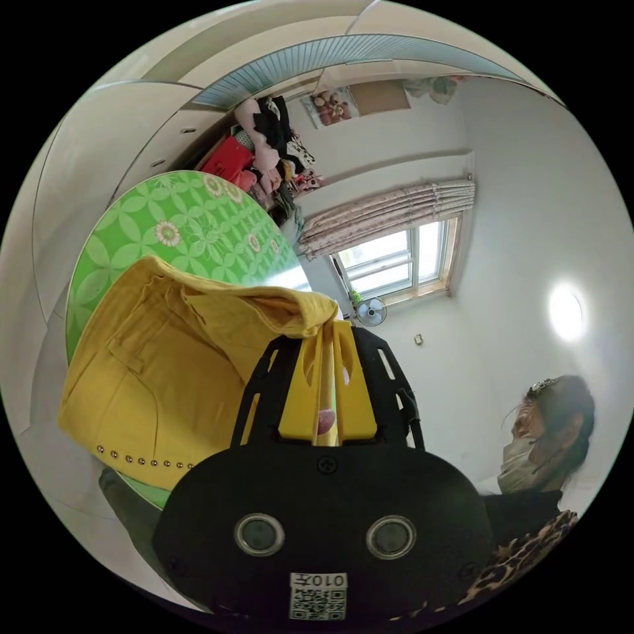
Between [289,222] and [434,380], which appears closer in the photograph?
[289,222]

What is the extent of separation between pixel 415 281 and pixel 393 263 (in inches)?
27.01

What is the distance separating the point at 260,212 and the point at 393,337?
139.74 inches

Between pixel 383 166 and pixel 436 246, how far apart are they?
1898mm

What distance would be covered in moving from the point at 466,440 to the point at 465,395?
787 millimetres

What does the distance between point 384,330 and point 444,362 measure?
4.614 ft

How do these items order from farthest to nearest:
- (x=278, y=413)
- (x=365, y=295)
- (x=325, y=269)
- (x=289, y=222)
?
(x=365, y=295), (x=325, y=269), (x=289, y=222), (x=278, y=413)

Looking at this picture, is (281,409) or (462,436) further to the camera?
(462,436)

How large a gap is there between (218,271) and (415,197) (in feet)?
7.635

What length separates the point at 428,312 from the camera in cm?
351.5

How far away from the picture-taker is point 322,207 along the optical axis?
1.934m

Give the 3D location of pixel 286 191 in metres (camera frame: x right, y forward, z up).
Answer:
(-0.310, 1.521, 1.281)

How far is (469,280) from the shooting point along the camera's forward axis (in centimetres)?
256.3

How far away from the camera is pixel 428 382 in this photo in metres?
2.951

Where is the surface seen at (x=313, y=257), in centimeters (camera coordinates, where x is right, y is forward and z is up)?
(-7.1, 233.4, 86.8)

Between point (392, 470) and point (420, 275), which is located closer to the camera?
point (392, 470)

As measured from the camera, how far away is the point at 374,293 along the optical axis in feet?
12.420

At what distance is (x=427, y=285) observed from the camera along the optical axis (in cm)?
353.0

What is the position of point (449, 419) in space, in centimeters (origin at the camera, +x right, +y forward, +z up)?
(225.3, 247.8, -163.9)

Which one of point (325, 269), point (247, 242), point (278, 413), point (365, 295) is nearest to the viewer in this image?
point (278, 413)

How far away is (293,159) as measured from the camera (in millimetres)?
1232

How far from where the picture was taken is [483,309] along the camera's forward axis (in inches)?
91.99

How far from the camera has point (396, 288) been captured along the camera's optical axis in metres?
3.747
